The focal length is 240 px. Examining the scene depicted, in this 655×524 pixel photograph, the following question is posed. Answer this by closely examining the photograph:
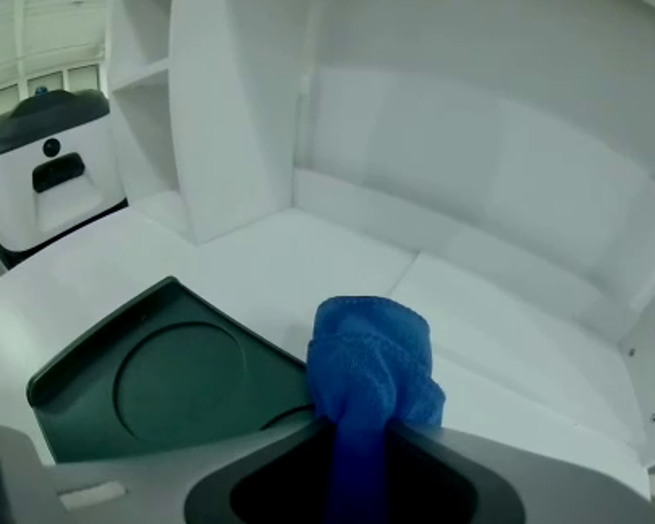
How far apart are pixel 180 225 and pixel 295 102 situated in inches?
11.56

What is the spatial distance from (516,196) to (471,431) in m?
0.34

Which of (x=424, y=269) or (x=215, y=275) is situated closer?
(x=215, y=275)

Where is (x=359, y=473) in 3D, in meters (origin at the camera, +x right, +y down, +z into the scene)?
(0.011, 0.085, 0.076)

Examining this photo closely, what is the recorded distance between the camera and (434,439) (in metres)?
0.06

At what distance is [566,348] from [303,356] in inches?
14.14

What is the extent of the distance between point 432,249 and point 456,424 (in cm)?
28.5

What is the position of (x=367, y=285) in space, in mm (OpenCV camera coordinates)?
(54, 31, 325)

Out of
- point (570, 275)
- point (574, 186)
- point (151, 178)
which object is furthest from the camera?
point (151, 178)

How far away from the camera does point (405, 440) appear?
0.07 meters

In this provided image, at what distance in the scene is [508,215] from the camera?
324 mm

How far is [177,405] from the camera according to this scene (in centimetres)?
11.4

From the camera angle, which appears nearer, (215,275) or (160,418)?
(160,418)

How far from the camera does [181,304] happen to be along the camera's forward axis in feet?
0.57

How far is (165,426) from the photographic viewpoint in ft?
0.34

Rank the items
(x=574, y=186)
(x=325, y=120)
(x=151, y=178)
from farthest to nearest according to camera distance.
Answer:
(x=151, y=178)
(x=325, y=120)
(x=574, y=186)

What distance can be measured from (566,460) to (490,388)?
115mm

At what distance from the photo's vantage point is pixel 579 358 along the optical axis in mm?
215

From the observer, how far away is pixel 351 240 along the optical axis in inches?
16.85

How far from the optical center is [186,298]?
0.18 metres

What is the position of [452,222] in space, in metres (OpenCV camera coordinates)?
(0.196, -0.068, 0.361)

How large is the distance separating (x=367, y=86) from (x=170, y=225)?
1.355 feet

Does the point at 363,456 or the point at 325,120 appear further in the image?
the point at 325,120
